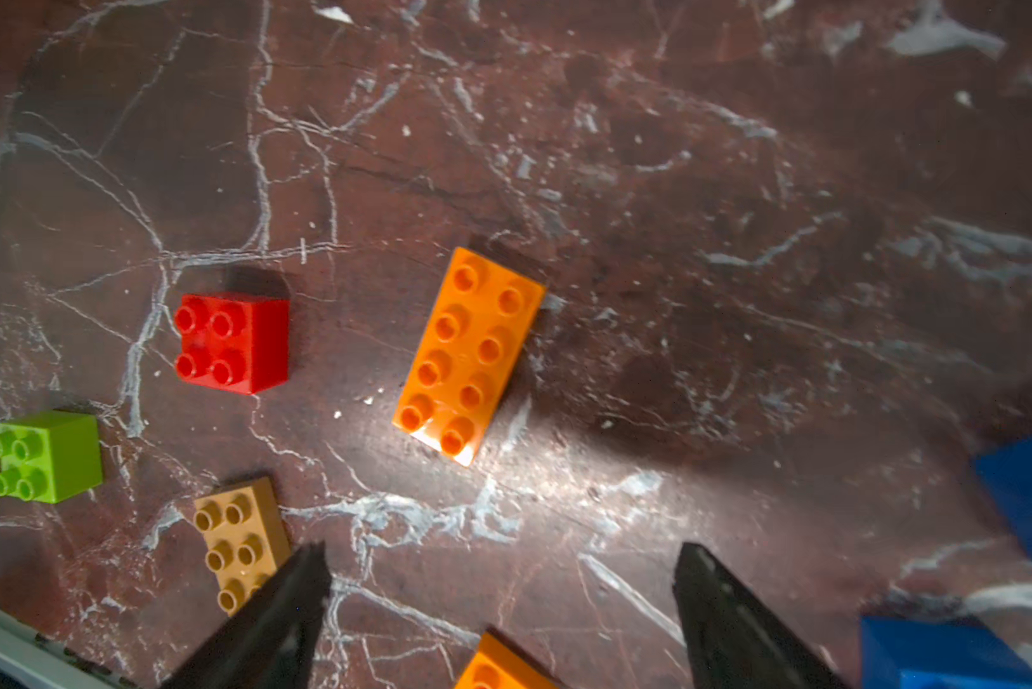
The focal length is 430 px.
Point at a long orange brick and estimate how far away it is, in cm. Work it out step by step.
Position in the image: (467, 356)
Opposite edges: (427, 444), (502, 267)
Span in the image = sqrt((502 - 427)^2 + (444 - 267)^2) = 192 px
Actual span ≈ 6.2 cm
Distance = focal length * actual span / span in the image = 430 * 6.2 / 192 = 13.9 cm
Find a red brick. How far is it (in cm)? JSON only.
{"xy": [231, 343], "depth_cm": 15.5}
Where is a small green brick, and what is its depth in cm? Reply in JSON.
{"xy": [44, 455], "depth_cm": 18.5}
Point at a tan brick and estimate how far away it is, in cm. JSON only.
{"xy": [239, 541], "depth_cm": 17.5}
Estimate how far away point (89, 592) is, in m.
0.215
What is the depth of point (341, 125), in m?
0.156
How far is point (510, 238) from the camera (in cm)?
14.6
